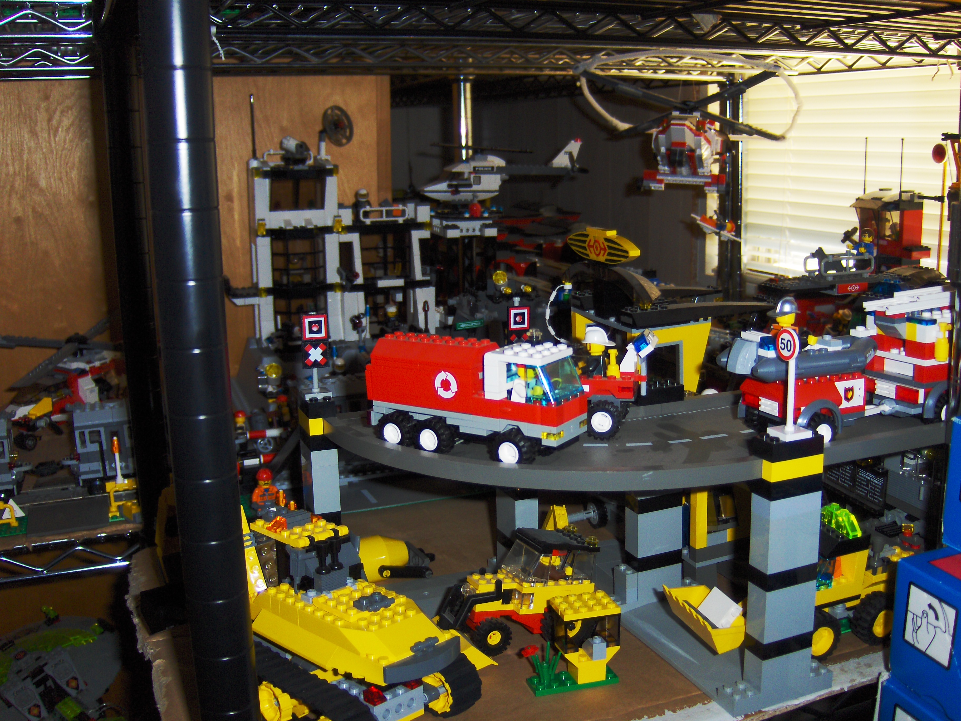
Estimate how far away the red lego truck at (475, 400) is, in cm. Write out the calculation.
Edges: (366, 390), (586, 405)
Real size ≈ 11.4 cm
Apparent size = √((586 − 366)² + (405 − 390)²) = 221 px
Focal length ≈ 970 px
Depth = focal length × real size / apparent size = 970 × 11.4 / 221 = 50.0 cm
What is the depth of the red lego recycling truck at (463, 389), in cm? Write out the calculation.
Edges: (367, 390), (586, 406)
Real size ≈ 11.3 cm
Apparent size = √((586 − 367)² + (406 − 390)²) = 220 px
Depth = focal length × real size / apparent size = 970 × 11.3 / 220 = 49.8 cm
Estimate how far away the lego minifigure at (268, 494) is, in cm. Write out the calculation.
Edges: (261, 468), (261, 515)
Real size ≈ 3.3 cm
Apparent size = 515 − 468 = 47 px
Depth = focal length × real size / apparent size = 970 × 3.3 / 47 = 68.1 cm
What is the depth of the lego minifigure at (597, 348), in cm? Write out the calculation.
Edges: (590, 324), (602, 375)
Real size ≈ 2.9 cm
Apparent size = √((602 − 590)² + (375 − 324)²) = 52 px
Depth = focal length × real size / apparent size = 970 × 2.9 / 52 = 54.1 cm
